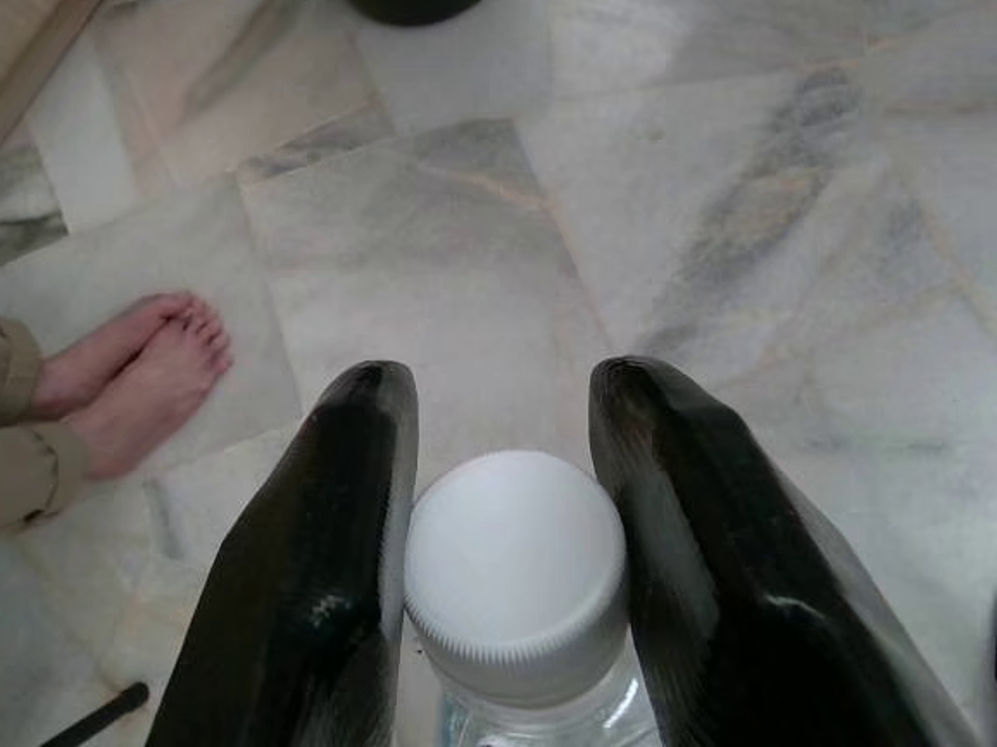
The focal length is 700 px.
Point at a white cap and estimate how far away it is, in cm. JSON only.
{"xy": [516, 544], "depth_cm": 7.9}
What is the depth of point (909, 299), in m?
0.667
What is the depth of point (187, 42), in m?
0.904
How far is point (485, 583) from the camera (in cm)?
7.6
